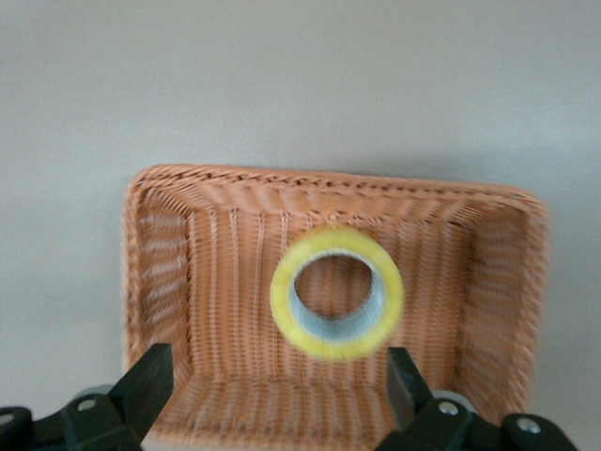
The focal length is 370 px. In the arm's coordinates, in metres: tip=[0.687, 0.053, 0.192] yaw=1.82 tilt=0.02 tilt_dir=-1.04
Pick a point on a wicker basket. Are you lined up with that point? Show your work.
Wicker basket: pixel (209, 229)
Going straight down, the gripper lands at: (294, 285)
Offset right in the image ≈ -0.081 m
Offset up in the image ≈ 0.046 m
Image right, in the arm's axes = (cos(yaw), sin(yaw)) = (cos(1.82), sin(1.82)) = (-0.247, 0.969)
Image up, in the arm's axes = (-sin(yaw), cos(yaw)) = (-0.969, -0.247)
Move = offset right × image right + offset up × image up = -0.081 × (-0.247, 0.969) + 0.046 × (-0.969, -0.247) = (-0.025, -0.090) m
Goal = tip + move = (0.687, 0.053) + (-0.025, -0.090) = (0.662, -0.037) m
Length of the move = √((-0.025)² + (-0.090)²) = 0.093 m
Lined up (within 0.02 m)? 0.093 ≥ 0.02, so no
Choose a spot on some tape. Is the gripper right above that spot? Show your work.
Tape: pixel (347, 337)
Going straight down, the gripper lands at: (294, 285)
Offset right in the image ≈ 0.045 m
Offset up in the image ≈ -0.047 m
Image right, in the arm's axes = (cos(yaw), sin(yaw)) = (cos(1.82), sin(1.82)) = (-0.247, 0.969)
Image up, in the arm's axes = (-sin(yaw), cos(yaw)) = (-0.969, -0.247)
Move = offset right × image right + offset up × image up = 0.045 × (-0.247, 0.969) + (-0.047) × (-0.969, -0.247) = (0.034, 0.055) m
Goal = tip + move = (0.687, 0.053) + (0.034, 0.055) = (0.721, 0.108) m
Length of the move = √(0.034² + 0.055²) = 0.065 m
Lined up (within 0.02 m)? 0.065 ≥ 0.02, so no
